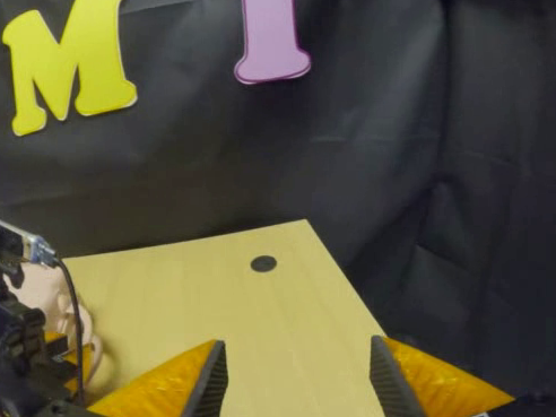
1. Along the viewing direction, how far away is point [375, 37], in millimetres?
788 mm
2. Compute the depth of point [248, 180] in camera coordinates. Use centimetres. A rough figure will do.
86 cm
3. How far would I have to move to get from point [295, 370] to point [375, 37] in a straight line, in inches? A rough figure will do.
32 in
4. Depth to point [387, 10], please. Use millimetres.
761 mm
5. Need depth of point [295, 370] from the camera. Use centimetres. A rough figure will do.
52 cm
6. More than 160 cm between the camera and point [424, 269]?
no
